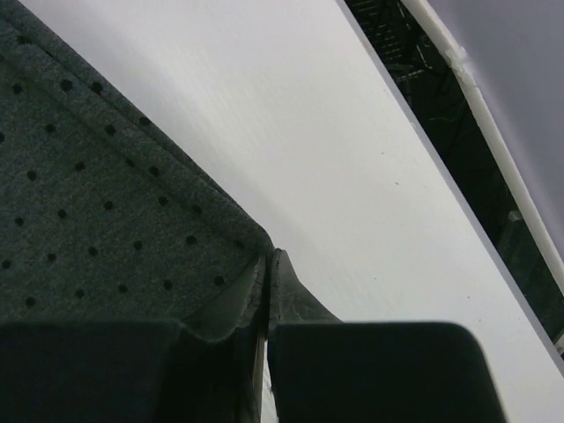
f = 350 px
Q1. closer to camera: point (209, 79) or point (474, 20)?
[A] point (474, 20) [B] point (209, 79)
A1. B

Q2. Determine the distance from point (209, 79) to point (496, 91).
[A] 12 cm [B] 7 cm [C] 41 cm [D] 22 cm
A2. D

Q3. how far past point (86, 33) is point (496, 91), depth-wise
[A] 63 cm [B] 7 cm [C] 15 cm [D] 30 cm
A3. B

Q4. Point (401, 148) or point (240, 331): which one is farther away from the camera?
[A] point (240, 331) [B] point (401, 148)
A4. B

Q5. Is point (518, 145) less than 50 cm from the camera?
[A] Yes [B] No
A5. A

